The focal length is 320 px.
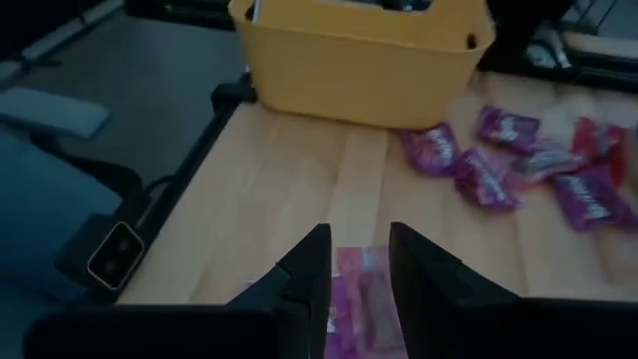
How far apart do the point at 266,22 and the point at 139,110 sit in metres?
1.50

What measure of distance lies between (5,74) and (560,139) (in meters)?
2.46

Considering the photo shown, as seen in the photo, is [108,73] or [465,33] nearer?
[465,33]

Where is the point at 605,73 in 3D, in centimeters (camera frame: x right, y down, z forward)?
(42.0, -15.9, 47.5)

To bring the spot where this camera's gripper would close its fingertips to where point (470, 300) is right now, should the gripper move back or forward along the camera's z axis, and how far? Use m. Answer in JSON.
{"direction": "back", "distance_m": 0.051}

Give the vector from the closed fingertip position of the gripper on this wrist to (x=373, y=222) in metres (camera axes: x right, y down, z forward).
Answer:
(0.039, 0.022, 0.204)

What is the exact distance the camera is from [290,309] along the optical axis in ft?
0.17

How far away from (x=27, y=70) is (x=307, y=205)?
7.619ft

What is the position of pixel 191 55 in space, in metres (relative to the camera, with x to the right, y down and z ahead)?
(-0.799, -0.768, 1.974)

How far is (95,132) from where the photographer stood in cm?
64.5

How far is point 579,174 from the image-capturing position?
35.6 centimetres

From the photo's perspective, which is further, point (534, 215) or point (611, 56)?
point (611, 56)

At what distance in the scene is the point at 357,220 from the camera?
314mm

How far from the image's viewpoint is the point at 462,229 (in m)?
0.31

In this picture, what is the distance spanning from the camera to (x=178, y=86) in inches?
69.72

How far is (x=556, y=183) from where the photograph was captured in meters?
0.35

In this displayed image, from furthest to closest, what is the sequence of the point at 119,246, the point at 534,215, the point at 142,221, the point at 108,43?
the point at 108,43
the point at 534,215
the point at 142,221
the point at 119,246

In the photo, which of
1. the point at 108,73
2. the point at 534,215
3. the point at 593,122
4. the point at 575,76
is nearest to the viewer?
the point at 534,215

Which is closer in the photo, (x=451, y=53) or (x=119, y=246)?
(x=119, y=246)

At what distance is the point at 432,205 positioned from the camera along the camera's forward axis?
32.9 cm

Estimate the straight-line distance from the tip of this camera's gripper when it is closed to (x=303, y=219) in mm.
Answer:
206

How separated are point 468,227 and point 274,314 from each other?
31.3 centimetres

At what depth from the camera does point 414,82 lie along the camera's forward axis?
0.33 meters

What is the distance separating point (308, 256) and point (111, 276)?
234 mm

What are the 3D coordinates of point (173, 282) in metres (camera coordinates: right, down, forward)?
(-0.123, 0.085, 0.267)

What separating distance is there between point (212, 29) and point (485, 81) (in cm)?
45.1

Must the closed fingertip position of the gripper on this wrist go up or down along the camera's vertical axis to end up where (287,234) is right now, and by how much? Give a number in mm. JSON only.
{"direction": "down", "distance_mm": 32}
